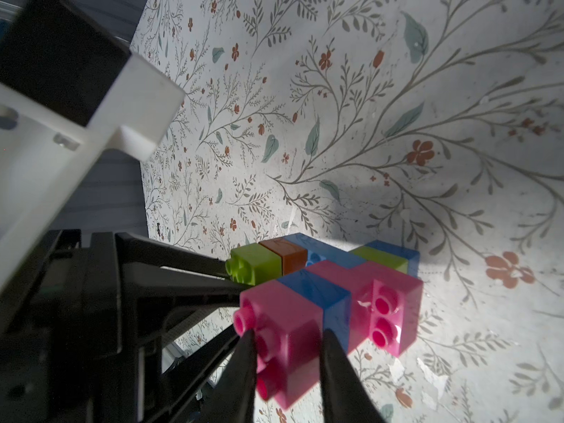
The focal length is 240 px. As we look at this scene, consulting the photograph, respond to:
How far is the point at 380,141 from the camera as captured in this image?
164 millimetres

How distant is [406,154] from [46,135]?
0.570 ft

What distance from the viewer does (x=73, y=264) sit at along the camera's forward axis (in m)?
0.095

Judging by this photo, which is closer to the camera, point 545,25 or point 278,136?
point 545,25

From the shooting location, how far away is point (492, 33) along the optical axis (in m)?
0.115

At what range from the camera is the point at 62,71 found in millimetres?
73

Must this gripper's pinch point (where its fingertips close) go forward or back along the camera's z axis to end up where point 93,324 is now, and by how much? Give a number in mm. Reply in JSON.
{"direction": "back", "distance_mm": 26}

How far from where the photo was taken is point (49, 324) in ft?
0.222

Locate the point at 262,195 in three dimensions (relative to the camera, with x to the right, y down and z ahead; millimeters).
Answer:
(-22, -17, 273)

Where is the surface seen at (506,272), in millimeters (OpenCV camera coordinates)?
(121, 30, 122)

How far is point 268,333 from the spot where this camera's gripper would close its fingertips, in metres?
0.015

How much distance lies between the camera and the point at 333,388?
66 millimetres

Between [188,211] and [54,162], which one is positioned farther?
[188,211]

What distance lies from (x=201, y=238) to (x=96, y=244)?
304 millimetres

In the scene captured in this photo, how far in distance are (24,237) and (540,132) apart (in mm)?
205

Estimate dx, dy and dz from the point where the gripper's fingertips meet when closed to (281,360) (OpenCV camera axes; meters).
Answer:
(-0.005, 0.000, -0.011)

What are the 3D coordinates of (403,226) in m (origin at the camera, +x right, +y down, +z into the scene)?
(0.084, 0.009, 0.159)

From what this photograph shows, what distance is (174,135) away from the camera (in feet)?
1.463

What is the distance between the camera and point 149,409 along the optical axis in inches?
3.80

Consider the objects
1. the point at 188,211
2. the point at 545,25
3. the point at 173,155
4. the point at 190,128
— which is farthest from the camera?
the point at 173,155

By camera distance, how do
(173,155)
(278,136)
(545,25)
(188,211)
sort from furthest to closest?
(173,155)
(188,211)
(278,136)
(545,25)

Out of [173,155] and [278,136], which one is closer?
[278,136]

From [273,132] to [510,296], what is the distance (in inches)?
8.57

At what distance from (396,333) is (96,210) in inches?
29.02

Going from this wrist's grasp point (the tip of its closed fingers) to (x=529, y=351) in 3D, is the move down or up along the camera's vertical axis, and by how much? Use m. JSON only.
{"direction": "down", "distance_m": 0.019}

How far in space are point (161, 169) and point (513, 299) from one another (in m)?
0.566

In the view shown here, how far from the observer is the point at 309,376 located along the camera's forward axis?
94 millimetres
